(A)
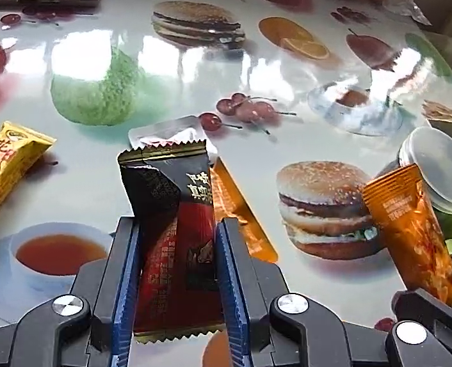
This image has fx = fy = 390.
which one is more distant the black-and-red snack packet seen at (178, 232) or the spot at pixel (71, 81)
The spot at pixel (71, 81).
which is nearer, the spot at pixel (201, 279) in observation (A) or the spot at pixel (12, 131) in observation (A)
The spot at pixel (201, 279) in observation (A).
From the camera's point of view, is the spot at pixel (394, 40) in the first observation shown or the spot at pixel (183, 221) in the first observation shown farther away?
The spot at pixel (394, 40) in the first observation shown.
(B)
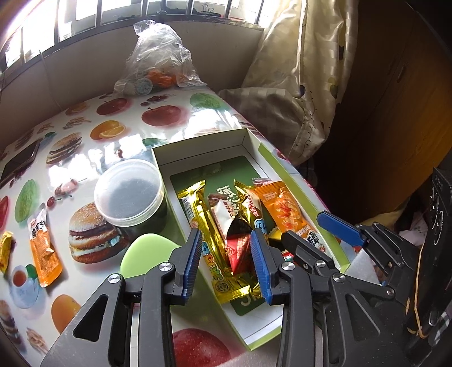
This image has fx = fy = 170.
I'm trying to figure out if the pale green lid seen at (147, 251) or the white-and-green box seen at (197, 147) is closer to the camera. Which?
The pale green lid.
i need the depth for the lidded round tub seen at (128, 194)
13.6 cm.
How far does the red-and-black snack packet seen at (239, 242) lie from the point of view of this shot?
14.9 cm.
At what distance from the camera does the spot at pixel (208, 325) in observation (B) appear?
13.2 cm.
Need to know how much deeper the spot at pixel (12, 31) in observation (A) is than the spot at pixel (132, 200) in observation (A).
16.9 cm.
